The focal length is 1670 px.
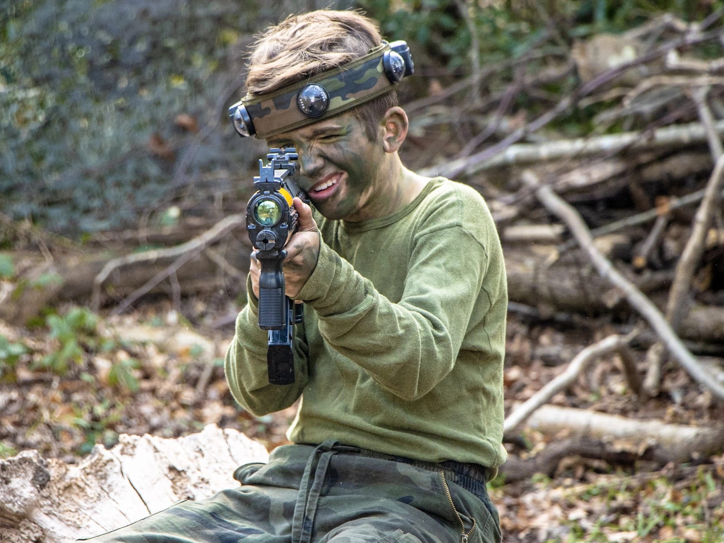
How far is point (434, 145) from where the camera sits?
48.1 feet

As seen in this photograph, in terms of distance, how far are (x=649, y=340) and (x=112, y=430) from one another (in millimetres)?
3649

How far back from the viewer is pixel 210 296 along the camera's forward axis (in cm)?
1285

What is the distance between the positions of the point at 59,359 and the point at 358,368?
228 inches

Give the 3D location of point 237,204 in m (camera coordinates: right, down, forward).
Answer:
(-0.99, -0.54, 13.31)

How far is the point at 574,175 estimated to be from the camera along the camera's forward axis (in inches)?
479

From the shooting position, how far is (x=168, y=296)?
12.9 metres

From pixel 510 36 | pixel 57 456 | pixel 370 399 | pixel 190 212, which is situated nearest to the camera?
pixel 370 399

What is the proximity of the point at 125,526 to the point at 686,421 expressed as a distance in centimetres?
542

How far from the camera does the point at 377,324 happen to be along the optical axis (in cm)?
383

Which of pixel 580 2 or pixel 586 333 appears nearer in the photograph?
pixel 586 333

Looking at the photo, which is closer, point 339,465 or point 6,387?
point 339,465

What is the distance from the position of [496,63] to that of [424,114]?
0.82 m

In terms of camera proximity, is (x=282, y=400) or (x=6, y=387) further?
(x=6, y=387)

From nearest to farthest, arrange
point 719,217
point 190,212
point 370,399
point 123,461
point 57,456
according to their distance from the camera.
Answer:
point 370,399, point 123,461, point 57,456, point 719,217, point 190,212

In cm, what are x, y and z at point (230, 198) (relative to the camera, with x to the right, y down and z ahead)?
(-109, -61, 1387)

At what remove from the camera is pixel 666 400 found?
9886mm

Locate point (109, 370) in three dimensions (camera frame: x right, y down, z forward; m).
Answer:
(-1.55, 0.61, 10.17)

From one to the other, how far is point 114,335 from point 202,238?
43.1 inches

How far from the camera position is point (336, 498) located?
14.6ft

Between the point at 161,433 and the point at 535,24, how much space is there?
9.09 m

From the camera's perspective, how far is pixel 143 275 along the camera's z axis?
496 inches

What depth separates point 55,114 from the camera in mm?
13859
